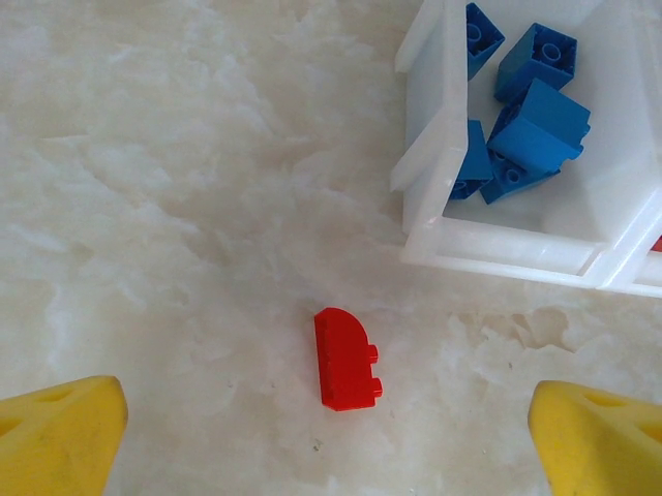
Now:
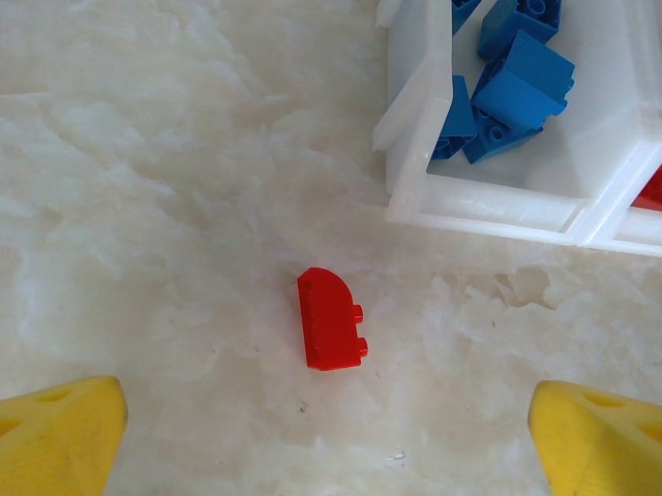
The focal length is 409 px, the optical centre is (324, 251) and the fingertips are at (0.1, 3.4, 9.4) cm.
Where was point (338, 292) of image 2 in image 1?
[353, 332]
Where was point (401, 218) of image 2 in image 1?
[417, 259]
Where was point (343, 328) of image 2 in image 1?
[358, 368]
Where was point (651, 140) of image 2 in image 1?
out of view
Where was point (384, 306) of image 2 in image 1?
[399, 345]
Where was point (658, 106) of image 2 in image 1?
out of view
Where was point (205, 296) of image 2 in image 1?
[224, 331]
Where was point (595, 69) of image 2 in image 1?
[611, 115]
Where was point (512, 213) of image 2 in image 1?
[528, 255]
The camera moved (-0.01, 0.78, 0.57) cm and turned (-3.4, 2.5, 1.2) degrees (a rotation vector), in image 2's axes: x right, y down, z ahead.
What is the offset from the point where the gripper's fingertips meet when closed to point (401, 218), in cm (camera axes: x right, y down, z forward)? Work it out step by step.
Match in image 1: (417, 259)
Lens distortion: small
Corrected for the turn = (417, 259) rotated by (3.4, -2.5, -1.2) degrees = (398, 233)
Shift in y = 233 - 218 = 15 px
Pixels from centre = 233 - 251 = -18 px
Depth = (focal length * move down - pixels from centre * move ahead) / shift = (409 * 0.78 - (-18) * 0.57) / 15 = (319.02 - (-10.26)) / 15 = 329.28 / 15 = 22.0 cm
Right of the camera = (x - centre x) * depth / focal length = (401 - 324) * 22.0 / 409 = 4.1 cm
Down from the camera = (y - centre y) * depth / focal length = (218 - 251) * 22.0 / 409 = -1.8 cm
Offset = (right, down, depth) - fingertips = (4.1, -1.8, 22.0) - (0.1, 3.4, 9.4) = (4.0, -5.2, 12.6) cm
Would the fingertips close on that exact spot? no
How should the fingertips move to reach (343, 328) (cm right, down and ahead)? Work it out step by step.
Match in image 1: (358, 368)
Lens distortion: small, but the parallax is too slight for a reliable depth
Depth by eye: about 18.9 cm
Right of the camera = (x - centre x) * depth / focal length = (343 - 324) * 18.9 / 409 = 0.9 cm
Down from the camera = (y - centre y) * depth / focal length = (328 - 251) * 18.9 / 409 = 3.6 cm
Offset = (right, down, depth) - fingertips = (0.9, 3.6, 18.9) - (0.1, 3.4, 9.4) = (0.8, 0.2, 9.5) cm
Would the fingertips close on that exact spot? no
